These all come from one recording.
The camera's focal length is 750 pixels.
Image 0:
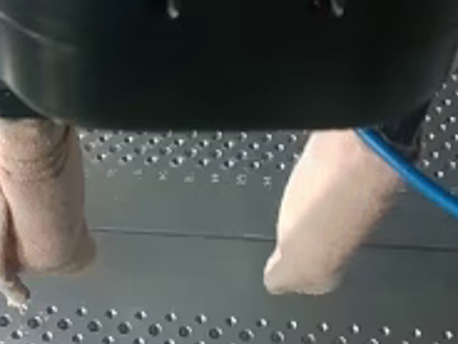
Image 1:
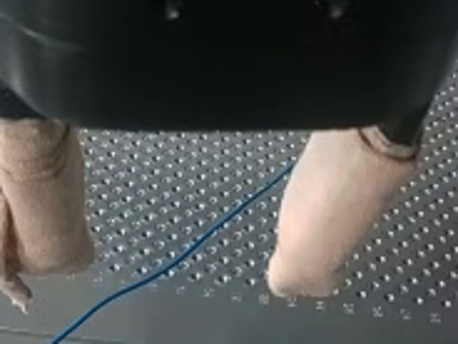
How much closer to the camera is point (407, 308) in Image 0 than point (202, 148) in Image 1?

0.160 m

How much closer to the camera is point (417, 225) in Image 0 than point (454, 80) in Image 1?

0.263 m

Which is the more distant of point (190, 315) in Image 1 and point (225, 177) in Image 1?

point (225, 177) in Image 1

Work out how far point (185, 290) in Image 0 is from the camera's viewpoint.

0.516 m

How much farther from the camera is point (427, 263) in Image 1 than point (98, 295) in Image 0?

0.095 m

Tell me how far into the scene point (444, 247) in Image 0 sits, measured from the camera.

0.563 m

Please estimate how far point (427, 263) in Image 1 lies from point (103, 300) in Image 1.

0.253 m

